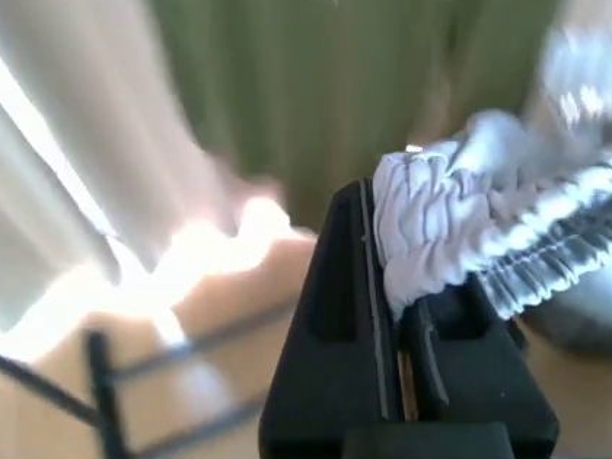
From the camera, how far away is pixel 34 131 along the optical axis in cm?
57.4

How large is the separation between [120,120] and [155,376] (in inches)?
17.28

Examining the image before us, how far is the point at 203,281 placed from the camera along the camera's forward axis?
0.916 metres

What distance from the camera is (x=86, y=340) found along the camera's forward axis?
860 mm

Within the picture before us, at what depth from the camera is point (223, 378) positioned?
0.810m

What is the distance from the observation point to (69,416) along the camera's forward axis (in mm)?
791

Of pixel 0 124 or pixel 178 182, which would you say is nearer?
pixel 0 124

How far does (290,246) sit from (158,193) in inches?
11.86

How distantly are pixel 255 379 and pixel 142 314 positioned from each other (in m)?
0.249

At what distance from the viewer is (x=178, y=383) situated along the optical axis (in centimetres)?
81.0

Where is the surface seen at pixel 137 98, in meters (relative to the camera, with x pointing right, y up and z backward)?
(-0.208, 0.164, -0.599)

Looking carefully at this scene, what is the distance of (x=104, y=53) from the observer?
21.42 inches

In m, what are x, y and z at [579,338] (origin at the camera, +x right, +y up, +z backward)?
(0.482, -0.193, -0.787)

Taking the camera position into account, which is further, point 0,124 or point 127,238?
point 127,238

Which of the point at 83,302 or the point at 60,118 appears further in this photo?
the point at 83,302

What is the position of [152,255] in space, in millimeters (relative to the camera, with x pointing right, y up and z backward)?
(-260, -45, -829)

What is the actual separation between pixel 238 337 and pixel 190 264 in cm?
16.7

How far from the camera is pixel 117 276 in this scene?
32.20 inches

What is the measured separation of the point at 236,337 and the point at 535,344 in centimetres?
54.3

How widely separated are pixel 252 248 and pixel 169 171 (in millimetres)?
280

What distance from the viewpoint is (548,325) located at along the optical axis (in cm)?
80.6
